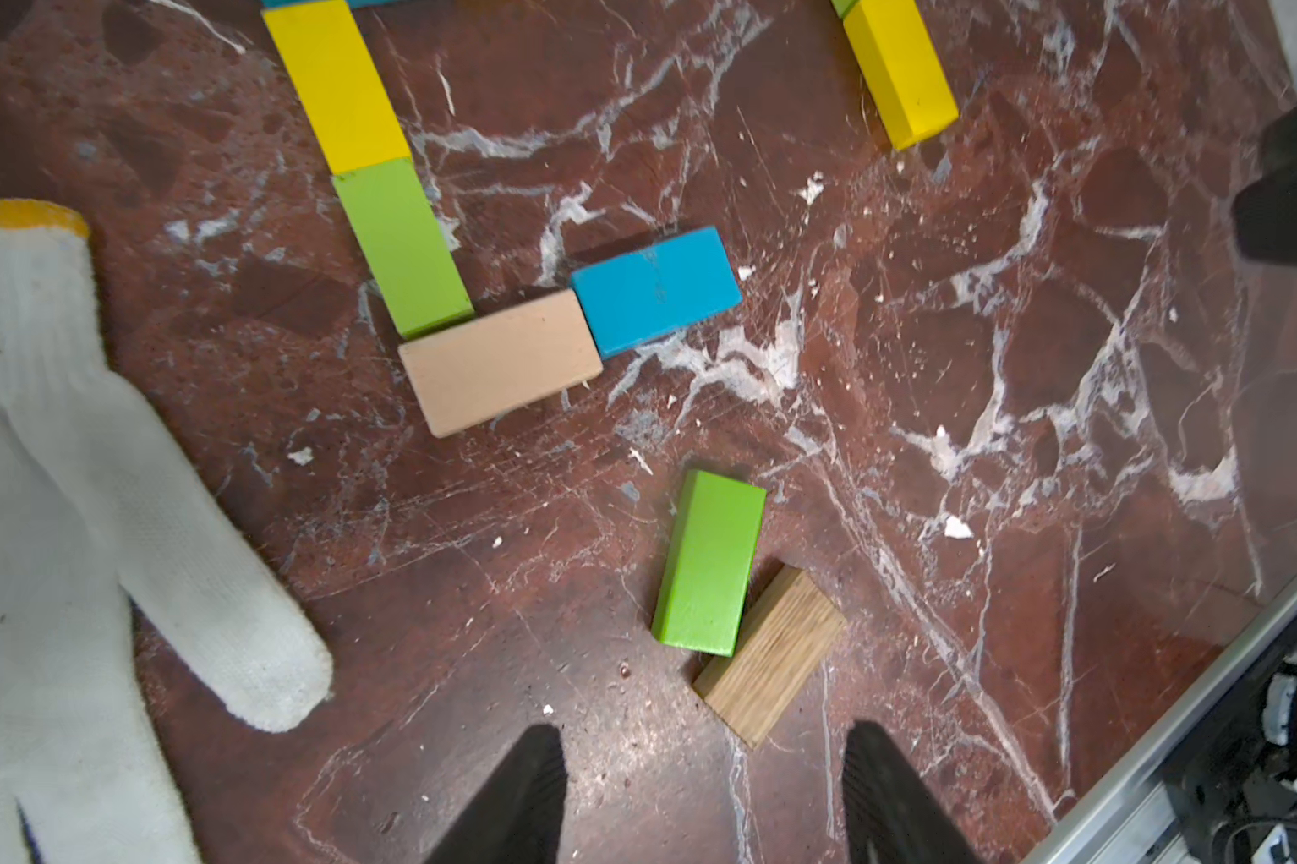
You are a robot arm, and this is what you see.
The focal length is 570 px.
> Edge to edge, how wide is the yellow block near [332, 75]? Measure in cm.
2.4
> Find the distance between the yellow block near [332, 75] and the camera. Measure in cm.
17.9
